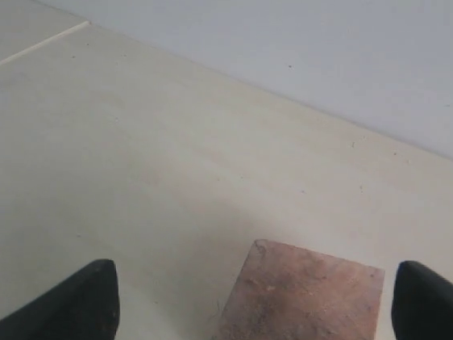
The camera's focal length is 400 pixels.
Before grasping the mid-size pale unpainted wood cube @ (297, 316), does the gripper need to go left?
No
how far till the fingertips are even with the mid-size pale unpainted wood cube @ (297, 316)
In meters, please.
Around 0.027 m
